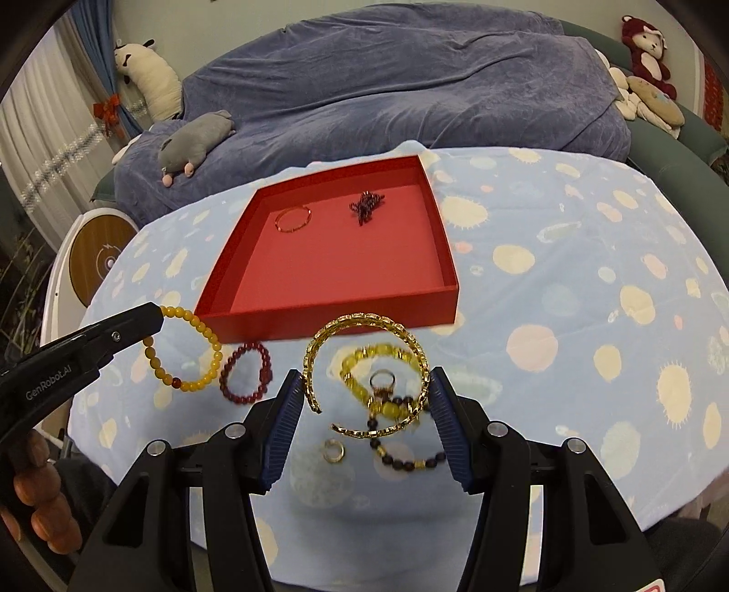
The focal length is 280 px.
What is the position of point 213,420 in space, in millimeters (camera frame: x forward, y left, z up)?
(223, 144, -108)

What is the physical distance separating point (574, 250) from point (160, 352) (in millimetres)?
517

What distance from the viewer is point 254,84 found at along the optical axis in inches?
39.23

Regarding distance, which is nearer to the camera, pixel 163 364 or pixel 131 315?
pixel 131 315

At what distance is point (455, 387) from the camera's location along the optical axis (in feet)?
0.66

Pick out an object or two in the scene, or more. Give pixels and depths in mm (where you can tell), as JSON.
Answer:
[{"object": "amber bracelet", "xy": [182, 351]}, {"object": "spotted cloth", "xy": [570, 283], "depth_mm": 230}, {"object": "gold cuff", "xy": [365, 364], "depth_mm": 231}]

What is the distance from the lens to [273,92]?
1007mm

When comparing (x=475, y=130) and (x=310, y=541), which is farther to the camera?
(x=475, y=130)

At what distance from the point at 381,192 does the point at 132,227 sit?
1283 mm

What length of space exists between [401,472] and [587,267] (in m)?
0.27

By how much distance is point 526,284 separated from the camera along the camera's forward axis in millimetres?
242

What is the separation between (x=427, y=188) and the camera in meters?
0.30

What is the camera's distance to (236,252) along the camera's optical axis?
12.68 inches

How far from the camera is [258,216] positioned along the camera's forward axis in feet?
1.23

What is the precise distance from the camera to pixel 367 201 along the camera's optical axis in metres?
0.35

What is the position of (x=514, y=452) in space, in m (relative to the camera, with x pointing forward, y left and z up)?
(0.064, -0.042, -0.041)

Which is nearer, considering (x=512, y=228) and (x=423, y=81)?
(x=512, y=228)

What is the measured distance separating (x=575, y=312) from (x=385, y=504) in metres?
0.23
